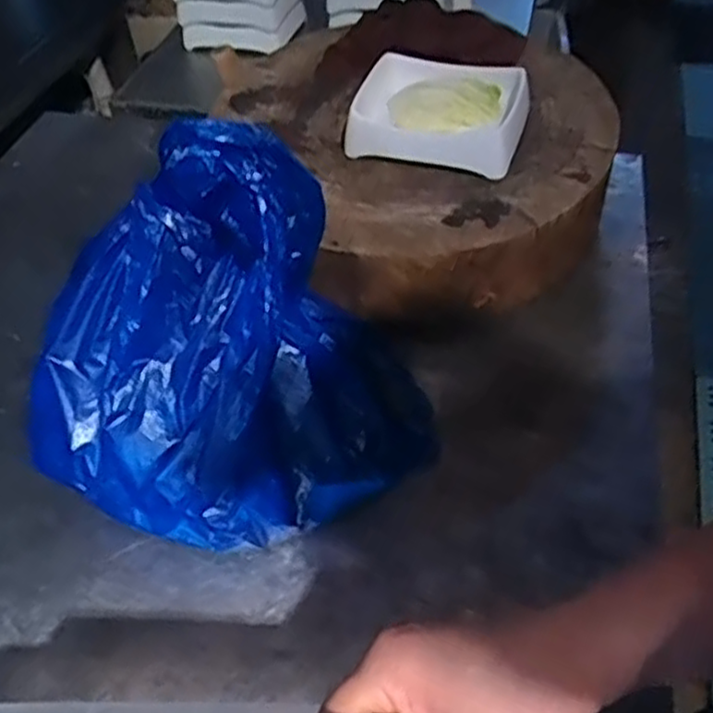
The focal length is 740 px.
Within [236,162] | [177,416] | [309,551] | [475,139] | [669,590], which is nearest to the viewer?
[669,590]

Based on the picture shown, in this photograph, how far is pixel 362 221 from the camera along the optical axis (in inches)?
24.42

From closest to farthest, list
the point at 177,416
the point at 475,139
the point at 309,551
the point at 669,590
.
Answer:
the point at 669,590 < the point at 177,416 < the point at 309,551 < the point at 475,139

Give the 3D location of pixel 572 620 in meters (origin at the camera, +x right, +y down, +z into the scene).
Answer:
(0.085, 0.103, 0.289)

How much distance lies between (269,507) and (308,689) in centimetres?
12.4

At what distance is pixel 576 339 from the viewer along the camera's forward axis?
688 millimetres

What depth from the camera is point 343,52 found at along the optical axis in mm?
766

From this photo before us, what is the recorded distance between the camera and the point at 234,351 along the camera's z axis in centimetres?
48.1

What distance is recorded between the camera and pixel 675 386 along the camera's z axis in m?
1.516

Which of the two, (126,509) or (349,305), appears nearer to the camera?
(126,509)

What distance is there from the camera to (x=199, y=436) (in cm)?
50.5

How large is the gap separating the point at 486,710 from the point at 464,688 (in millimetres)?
11

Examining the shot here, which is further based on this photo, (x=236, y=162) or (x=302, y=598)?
(x=302, y=598)

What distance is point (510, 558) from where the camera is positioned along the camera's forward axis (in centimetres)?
55.0

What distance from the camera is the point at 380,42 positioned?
772 mm

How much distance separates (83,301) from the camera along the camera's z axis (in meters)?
0.526

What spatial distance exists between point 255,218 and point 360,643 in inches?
11.82

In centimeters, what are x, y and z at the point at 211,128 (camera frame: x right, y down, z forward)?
(-9.0, -14.1, 45.5)

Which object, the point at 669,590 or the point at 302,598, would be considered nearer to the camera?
the point at 669,590

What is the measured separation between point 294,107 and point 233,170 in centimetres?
32.6

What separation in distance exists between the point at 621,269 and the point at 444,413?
24.7 centimetres

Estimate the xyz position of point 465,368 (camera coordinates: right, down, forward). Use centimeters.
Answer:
(9.6, 1.1, 65.3)

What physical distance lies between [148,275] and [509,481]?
316 mm
